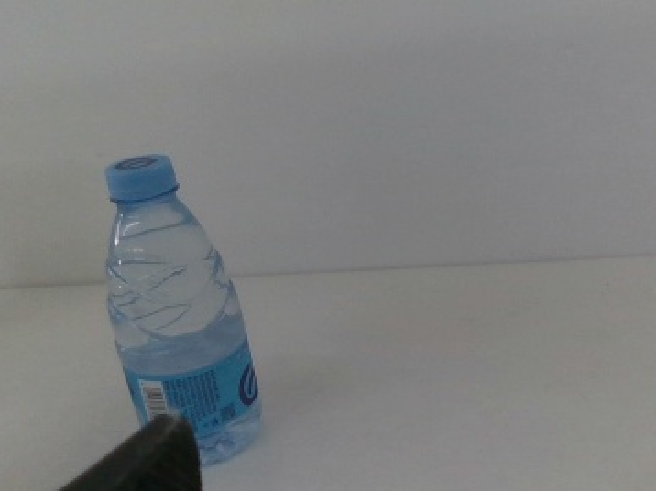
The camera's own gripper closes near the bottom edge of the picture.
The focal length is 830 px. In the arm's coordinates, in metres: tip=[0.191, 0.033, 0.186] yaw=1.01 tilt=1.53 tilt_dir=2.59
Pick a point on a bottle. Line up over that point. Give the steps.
Bottle: pixel (174, 310)
Spot straight below the gripper: below the picture
Offset right in the picture ≈ -0.130 m
Offset up in the picture ≈ 0.268 m
Picture right, in the arm's axes = (cos(yaw), sin(yaw)) = (cos(1.01), sin(1.01)) = (0.532, 0.847)
Picture up, in the arm's axes = (-sin(yaw), cos(yaw)) = (-0.847, 0.532)
Move = offset right × picture right + offset up × picture up = -0.130 × (0.532, 0.847) + 0.268 × (-0.847, 0.532) = (-0.296, 0.032) m
Goal = tip + move = (0.191, 0.033) + (-0.296, 0.032) = (-0.105, 0.065) m
Distance to move = √((-0.296)² + 0.032²) = 0.298 m
Lined up already (within 0.02 m)? 0.298 ≥ 0.02, so no
